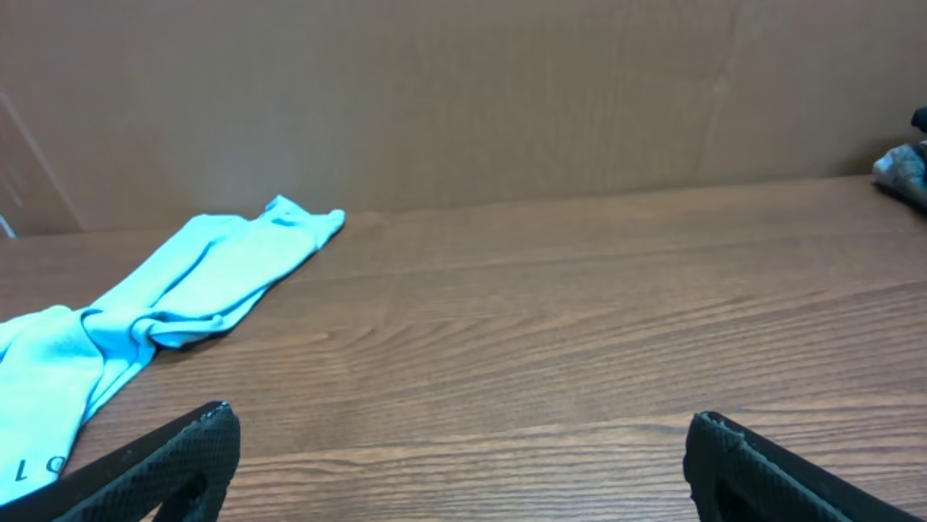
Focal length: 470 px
Q: The fabric seen at [76, 353]: still ahead of the fingertips after they advance 20 inches in the direction they face?
[A] Yes
[B] No
A: [B]
Q: how far sideways is the fabric seen at [76, 353] from the tool tip
[A] 11.6 inches to the left
[B] 11.6 inches to the right
A: [A]
